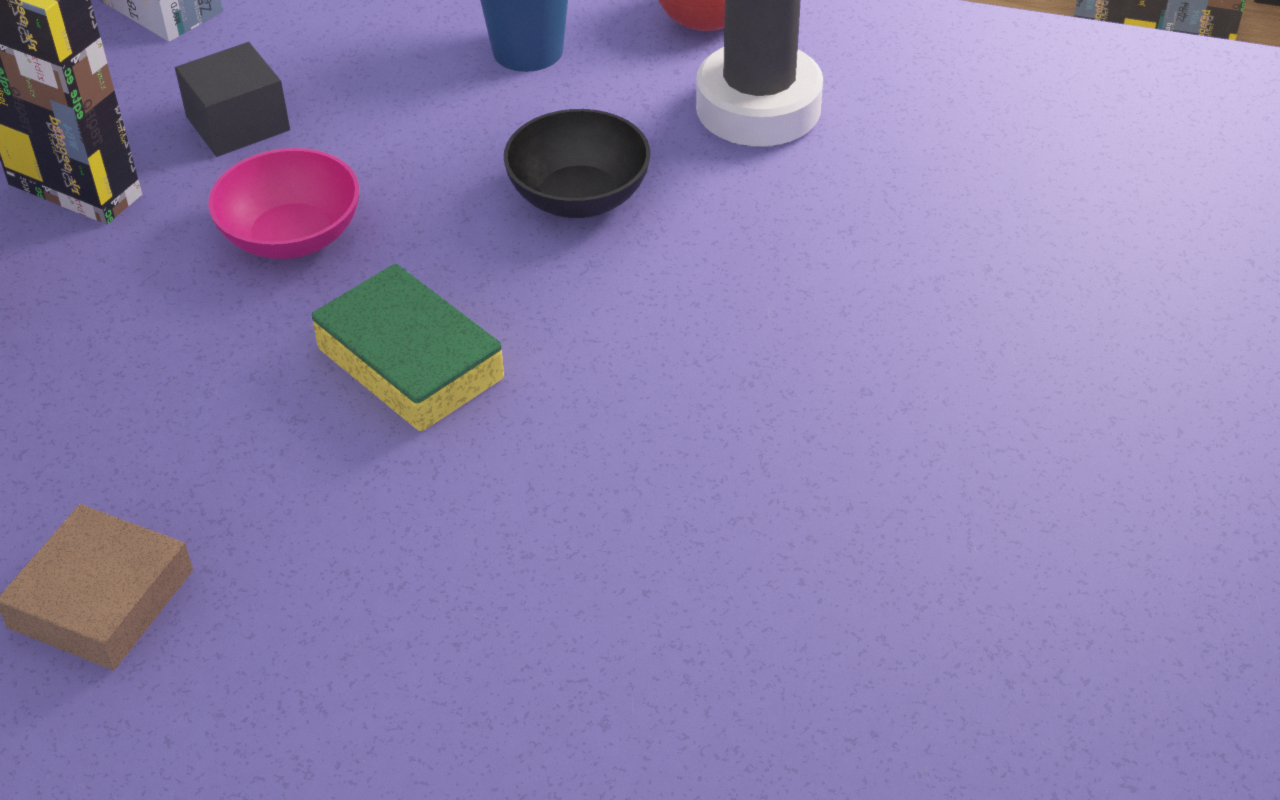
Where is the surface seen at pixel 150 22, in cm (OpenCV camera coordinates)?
(-39.3, -30.3, 147.7)

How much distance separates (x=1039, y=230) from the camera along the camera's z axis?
1.30 meters

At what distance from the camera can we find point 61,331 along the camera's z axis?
1.24 metres

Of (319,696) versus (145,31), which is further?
(145,31)

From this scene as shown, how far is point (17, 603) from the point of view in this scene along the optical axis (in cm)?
104.7

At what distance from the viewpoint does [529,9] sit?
139.1cm

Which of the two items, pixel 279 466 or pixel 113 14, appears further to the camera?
pixel 113 14

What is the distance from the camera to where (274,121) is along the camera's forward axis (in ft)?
4.52

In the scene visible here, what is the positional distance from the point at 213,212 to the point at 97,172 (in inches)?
3.59

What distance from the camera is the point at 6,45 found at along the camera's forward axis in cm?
123.5

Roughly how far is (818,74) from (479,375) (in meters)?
0.38

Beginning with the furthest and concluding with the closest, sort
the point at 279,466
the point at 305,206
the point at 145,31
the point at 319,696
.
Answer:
the point at 145,31, the point at 305,206, the point at 279,466, the point at 319,696

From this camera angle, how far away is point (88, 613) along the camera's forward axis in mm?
1041

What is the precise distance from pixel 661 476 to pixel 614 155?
30.5 cm

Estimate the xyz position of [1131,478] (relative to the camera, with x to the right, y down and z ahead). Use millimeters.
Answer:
(304, 49, 1139)

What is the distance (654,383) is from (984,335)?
225mm

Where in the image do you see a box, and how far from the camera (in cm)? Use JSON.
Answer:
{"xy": [95, 586], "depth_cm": 105.5}

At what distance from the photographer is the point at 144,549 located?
107.3cm
